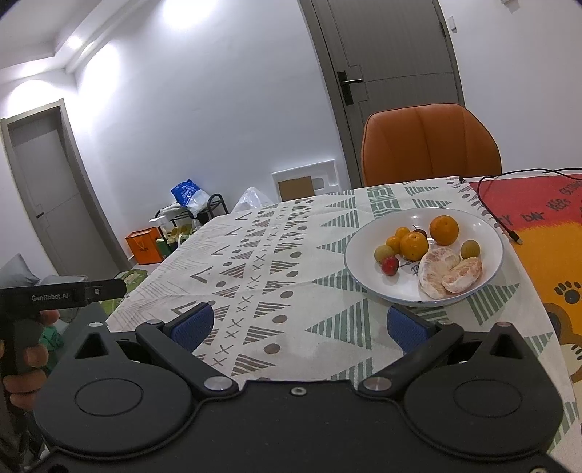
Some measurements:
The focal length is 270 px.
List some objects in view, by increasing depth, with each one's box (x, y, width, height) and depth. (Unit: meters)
1. peeled pomelo segment: [442, 257, 40, 37]; 0.250 m
2. peeled pomelo segment: [418, 247, 43, 52]; 0.297 m
3. white plate: [344, 208, 159, 99]; 0.303 m
4. red cherry tomato: [381, 257, 18, 19]; 0.322 m
5. orange tangerine: [400, 232, 29, 29]; 0.327 m
6. orange tangerine: [429, 215, 30, 31]; 0.332 m
7. brown leather chair: [361, 104, 140, 82]; 0.776 m
8. gray door: [306, 0, 156, 171]; 1.350 m
9. white plastic bag: [232, 187, 42, 25]; 1.828 m
10. blue plastic package: [171, 179, 29, 28]; 1.946 m
11. white plastic bag: [186, 189, 24, 27]; 1.980 m
12. orange box: [126, 227, 37, 38]; 2.382 m

